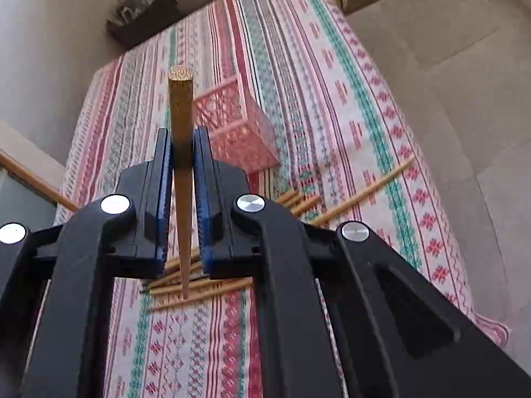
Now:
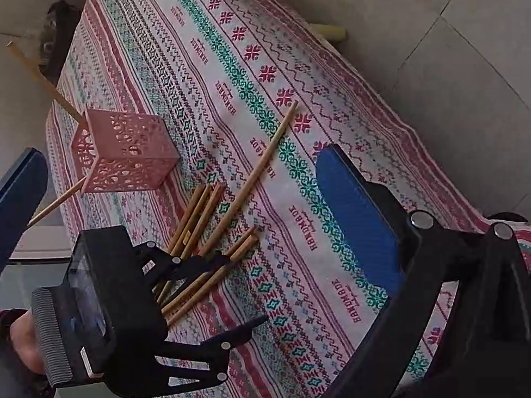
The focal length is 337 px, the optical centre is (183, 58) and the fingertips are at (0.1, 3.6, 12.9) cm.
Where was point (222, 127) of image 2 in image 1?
[341, 153]
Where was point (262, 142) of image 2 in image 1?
[373, 176]
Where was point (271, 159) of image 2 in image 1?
[376, 190]
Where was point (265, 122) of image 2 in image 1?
[382, 163]
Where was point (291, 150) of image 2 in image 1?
[397, 189]
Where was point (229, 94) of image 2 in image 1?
[359, 132]
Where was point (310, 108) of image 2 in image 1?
[420, 167]
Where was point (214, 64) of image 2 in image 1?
[352, 107]
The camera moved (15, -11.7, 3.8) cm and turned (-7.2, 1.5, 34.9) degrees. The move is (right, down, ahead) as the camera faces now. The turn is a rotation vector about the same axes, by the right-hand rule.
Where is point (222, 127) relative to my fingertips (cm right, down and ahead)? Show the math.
Match in image 1: (341, 153)
Lens distortion: too large to triangulate
Estimated depth ≈ 31.0 cm
Right of the camera ≈ 3.7 cm
Down from the camera ≈ 6.5 cm
From the fingertips = (right, down, depth) − fingertips = (3.7, 6.5, 31.0) − (0.1, 3.6, 12.9) = (3.6, 2.9, 18.1) cm
Is that point where the fingertips would close? no
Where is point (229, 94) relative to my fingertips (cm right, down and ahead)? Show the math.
Match in image 1: (359, 132)
Lens distortion: too large to triangulate
Estimated depth ≈ 30.7 cm
Right of the camera = (x − centre x) × depth ÷ focal length = (229 − 183) × 30.7 ÷ 337 = 4.2 cm
Down from the camera = (y − centre y) × depth ÷ focal length = (94 − 58) × 30.7 ÷ 337 = 3.3 cm
From the fingertips = (right, down, depth) − fingertips = (4.2, 3.3, 30.7) − (0.1, 3.6, 12.9) = (4.1, -0.3, 17.8) cm
Is that point where the fingertips would close? no
